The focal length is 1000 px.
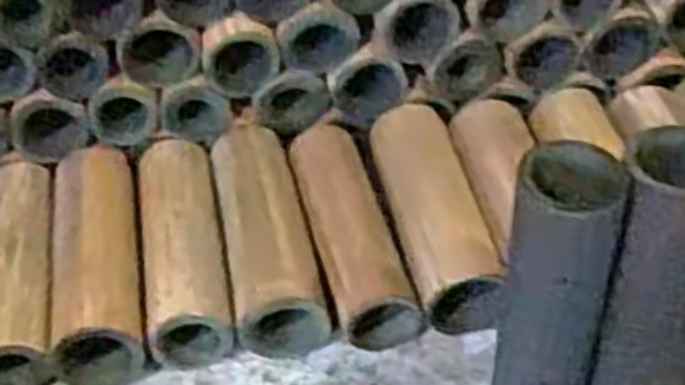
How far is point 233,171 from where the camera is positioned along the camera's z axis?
70.0 centimetres

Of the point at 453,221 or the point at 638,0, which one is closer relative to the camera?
the point at 453,221

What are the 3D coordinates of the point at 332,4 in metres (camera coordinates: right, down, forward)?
(-0.007, -0.129, 0.682)

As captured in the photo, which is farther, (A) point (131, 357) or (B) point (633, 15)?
(B) point (633, 15)

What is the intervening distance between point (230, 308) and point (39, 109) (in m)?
0.214

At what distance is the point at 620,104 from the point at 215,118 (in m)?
0.294

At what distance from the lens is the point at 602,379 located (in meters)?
0.583

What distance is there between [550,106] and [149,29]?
0.289m

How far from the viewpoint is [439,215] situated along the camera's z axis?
656mm

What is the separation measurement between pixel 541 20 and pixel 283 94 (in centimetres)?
19.0

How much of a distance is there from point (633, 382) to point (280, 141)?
0.294m

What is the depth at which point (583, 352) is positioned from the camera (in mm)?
564

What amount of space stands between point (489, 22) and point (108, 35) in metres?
0.268

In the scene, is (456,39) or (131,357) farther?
(456,39)

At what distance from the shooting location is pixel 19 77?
2.229 feet

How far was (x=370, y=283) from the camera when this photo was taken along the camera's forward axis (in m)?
0.632

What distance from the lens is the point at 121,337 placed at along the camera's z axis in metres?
0.596

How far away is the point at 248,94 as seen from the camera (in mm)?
712

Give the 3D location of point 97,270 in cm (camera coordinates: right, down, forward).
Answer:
(-15.4, 4.9, 61.9)

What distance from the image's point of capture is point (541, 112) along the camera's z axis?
733 mm

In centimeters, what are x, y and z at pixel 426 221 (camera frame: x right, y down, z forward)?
(5.4, 1.9, 65.4)
